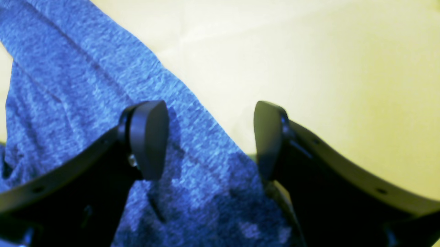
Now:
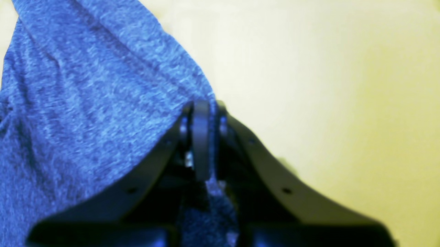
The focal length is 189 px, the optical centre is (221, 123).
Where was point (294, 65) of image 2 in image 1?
[295, 86]
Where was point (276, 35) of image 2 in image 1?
[274, 60]
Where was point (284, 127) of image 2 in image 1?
hidden
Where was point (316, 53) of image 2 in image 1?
[314, 73]
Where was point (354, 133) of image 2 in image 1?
[361, 143]
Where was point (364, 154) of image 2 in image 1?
[373, 161]
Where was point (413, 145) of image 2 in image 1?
[417, 147]
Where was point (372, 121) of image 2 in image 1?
[375, 129]
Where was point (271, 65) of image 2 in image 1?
[273, 88]
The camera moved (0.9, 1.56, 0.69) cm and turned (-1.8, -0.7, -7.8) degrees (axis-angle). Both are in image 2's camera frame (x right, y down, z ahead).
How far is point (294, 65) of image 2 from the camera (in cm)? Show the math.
Same point in image 1: (295, 86)
Lens distortion: small
Corrected for the turn = (295, 86) rotated by (1.8, 0.7, 7.8) degrees = (303, 90)
Disparity in y = 90 - 65 = 25 px
Pixels from centre = 90 - 123 = -33 px
Depth = (focal length * move down - pixels from centre * move ahead) / disparity = (189 * 1.56 - (-33) * 0.69) / 25 = (294.84 - (-22.77)) / 25 = 317.61 / 25 = 12.7 cm
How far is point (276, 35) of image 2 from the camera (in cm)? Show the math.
Same point in image 1: (274, 60)
Lens distortion: small
Corrected for the turn = (274, 60) rotated by (1.8, 0.7, 7.8) degrees = (286, 61)
Disparity in y = 61 - 35 = 26 px
Pixels from centre = 61 - 123 = -62 px
Depth = (focal length * move down - pixels from centre * move ahead) / disparity = (189 * 1.56 - (-62) * 0.69) / 26 = (294.84 - (-42.78)) / 26 = 337.62 / 26 = 13.0 cm
